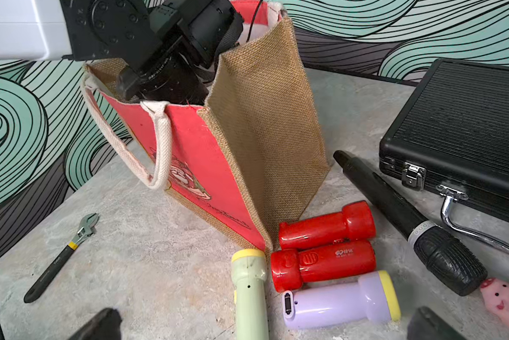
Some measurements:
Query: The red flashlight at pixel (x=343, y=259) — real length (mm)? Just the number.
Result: 123
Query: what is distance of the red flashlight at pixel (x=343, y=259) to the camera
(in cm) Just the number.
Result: 34.4
